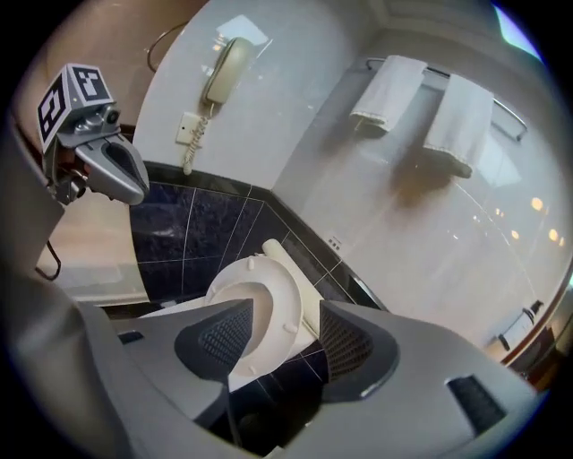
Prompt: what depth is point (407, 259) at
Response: 30.0 cm.

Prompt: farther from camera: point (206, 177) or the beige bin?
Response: The camera can't see the beige bin from here.

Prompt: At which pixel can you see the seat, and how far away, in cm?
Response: (280, 296), 33.4 cm

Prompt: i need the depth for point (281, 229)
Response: 61.1 cm.

